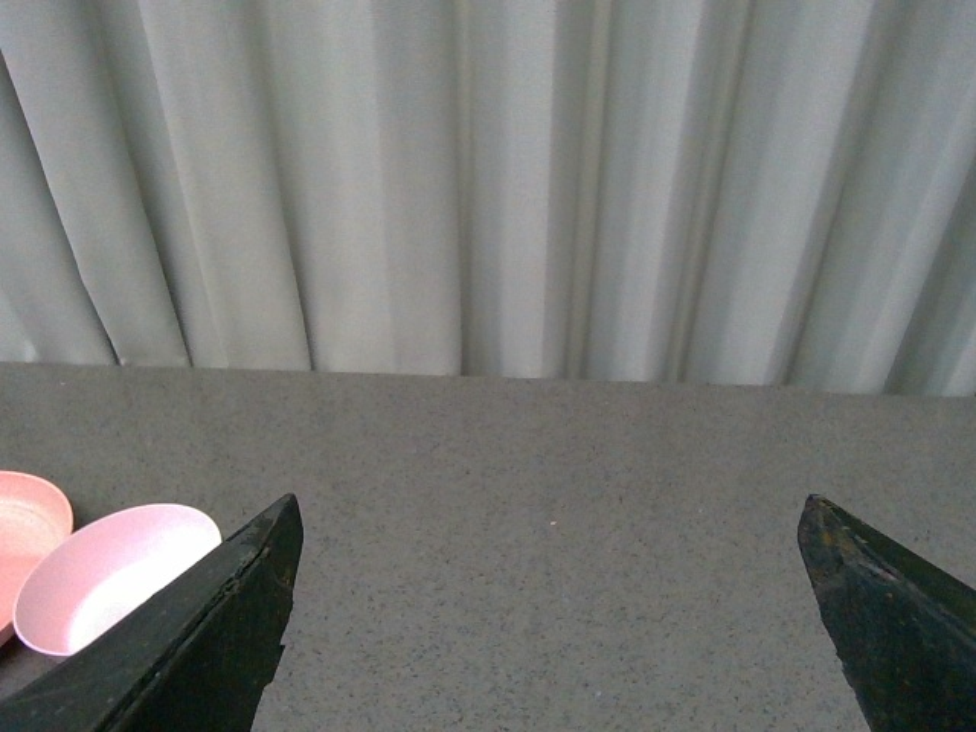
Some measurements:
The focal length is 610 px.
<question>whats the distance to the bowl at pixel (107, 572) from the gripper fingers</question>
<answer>18 inches</answer>
